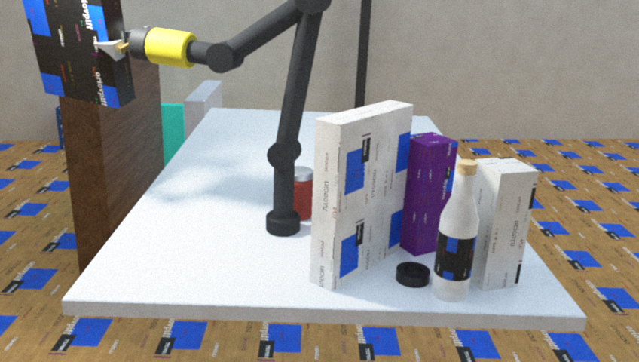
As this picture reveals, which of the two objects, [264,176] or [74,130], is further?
[74,130]

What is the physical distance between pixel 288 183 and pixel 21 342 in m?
1.298

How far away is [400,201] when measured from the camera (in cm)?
103.6

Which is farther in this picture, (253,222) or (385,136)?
(253,222)

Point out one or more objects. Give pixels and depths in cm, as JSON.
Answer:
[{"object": "box", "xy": [426, 190], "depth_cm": 101.6}, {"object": "bottle", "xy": [457, 237], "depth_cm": 87.3}]

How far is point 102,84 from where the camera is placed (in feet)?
3.669

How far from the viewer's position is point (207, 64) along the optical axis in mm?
1017

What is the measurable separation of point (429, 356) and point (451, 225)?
1128 millimetres

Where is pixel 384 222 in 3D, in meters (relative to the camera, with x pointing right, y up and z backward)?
(0.117, -0.074, -1.009)

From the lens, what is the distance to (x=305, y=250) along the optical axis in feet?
3.494

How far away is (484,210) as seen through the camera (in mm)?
924

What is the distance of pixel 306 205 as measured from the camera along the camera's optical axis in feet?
3.852

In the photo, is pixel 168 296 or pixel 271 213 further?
pixel 271 213

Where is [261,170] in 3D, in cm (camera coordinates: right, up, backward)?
(-15.3, 2.9, -148.5)

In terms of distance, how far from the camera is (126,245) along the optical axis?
41.41 inches

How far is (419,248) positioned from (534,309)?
0.766 feet

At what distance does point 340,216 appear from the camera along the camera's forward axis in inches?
35.05

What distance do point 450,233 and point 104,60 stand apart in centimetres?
72.8
